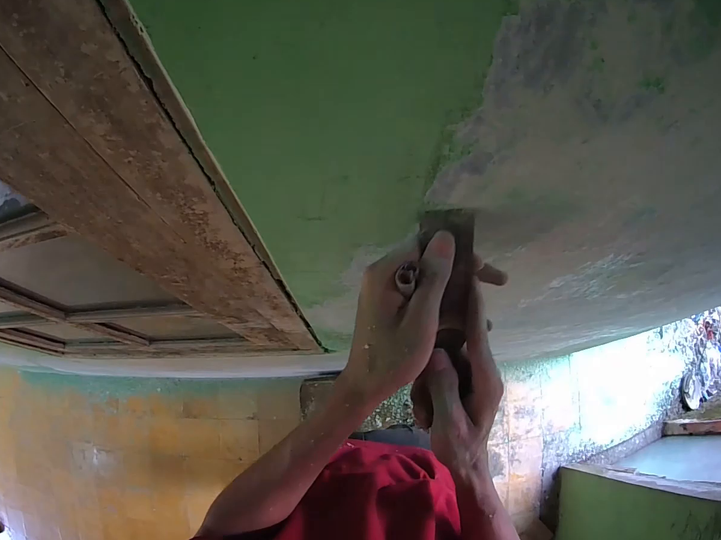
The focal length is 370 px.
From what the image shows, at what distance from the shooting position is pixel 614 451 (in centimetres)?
149.4

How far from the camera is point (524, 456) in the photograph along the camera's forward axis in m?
1.504

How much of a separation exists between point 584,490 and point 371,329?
1703mm

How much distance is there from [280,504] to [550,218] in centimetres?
32.8

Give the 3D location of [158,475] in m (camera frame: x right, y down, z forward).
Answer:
(-0.968, 0.996, 1.395)

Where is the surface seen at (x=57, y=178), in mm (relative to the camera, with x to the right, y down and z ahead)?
(-165, -57, 150)

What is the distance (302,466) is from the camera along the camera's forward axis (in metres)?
0.266

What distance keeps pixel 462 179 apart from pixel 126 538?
2.157m

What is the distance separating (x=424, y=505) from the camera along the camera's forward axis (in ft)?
1.055

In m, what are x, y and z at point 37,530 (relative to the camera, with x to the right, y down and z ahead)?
(-1.827, 1.486, 1.077)

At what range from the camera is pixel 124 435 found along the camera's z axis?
1.432m

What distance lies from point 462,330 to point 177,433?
1713 mm

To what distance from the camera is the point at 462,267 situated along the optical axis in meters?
0.247

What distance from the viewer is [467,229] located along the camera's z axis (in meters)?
0.236

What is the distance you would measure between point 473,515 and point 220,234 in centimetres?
34.4

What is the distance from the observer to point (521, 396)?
1618mm

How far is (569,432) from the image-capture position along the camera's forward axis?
61.21 inches
